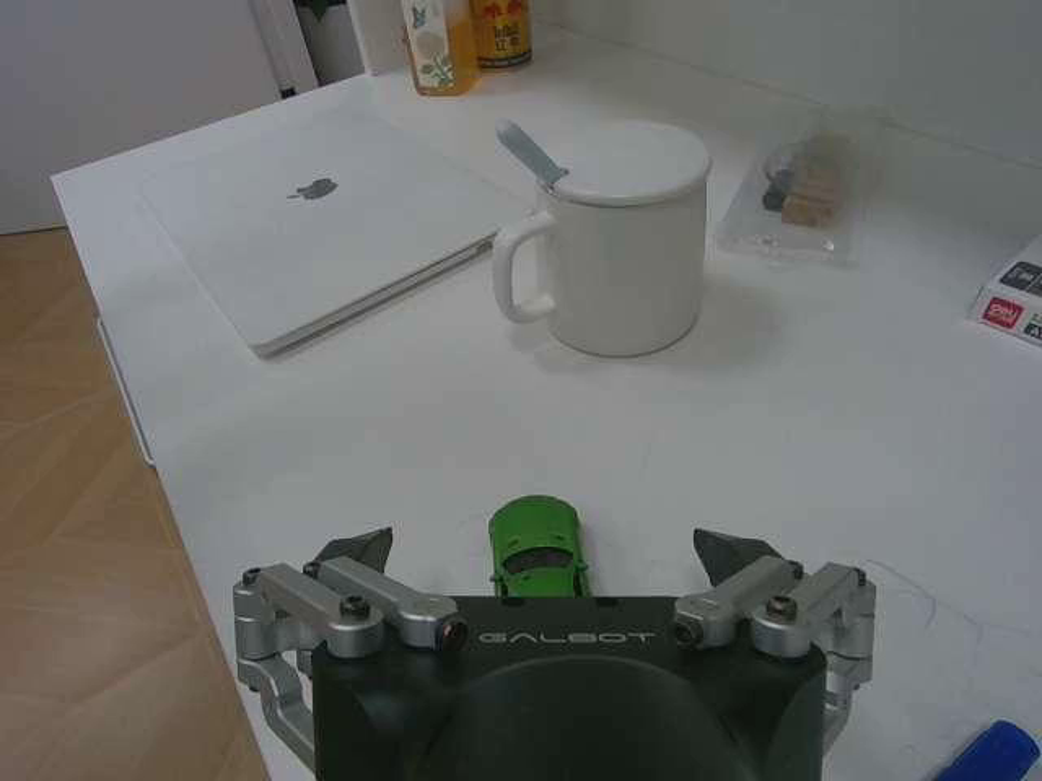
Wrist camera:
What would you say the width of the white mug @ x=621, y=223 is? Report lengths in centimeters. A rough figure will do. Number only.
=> 10
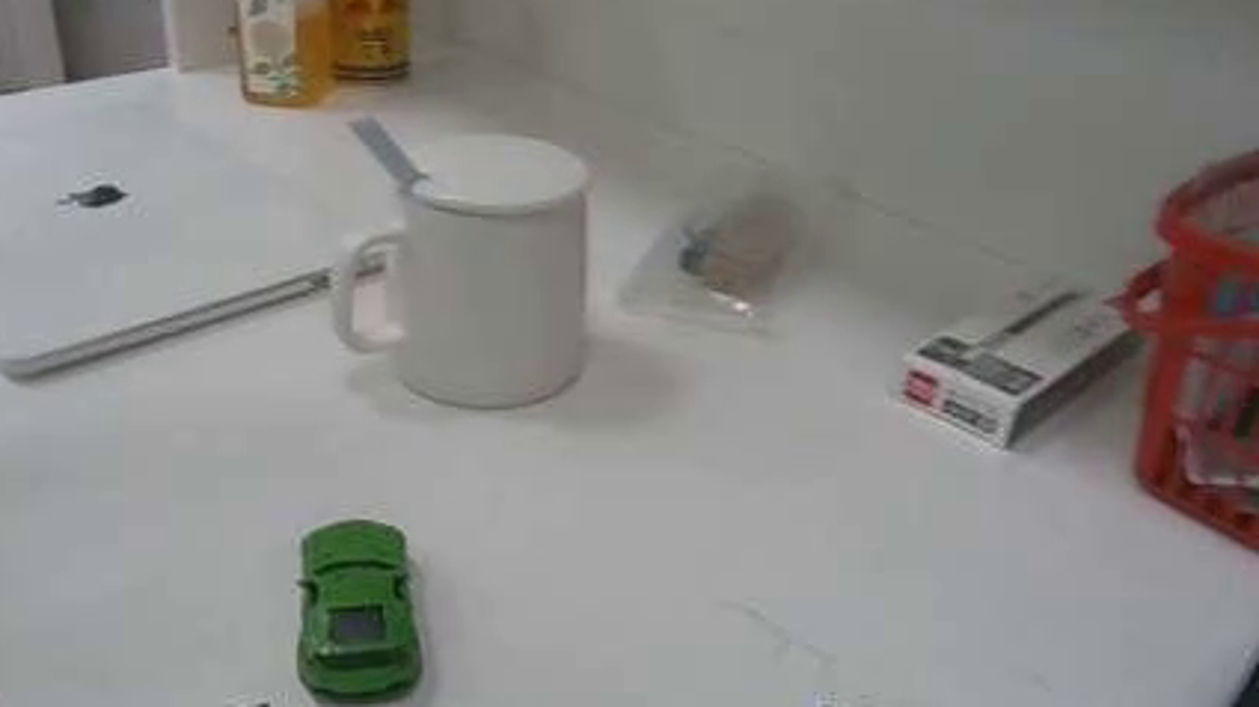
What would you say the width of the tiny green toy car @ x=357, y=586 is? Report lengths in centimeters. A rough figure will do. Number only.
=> 3
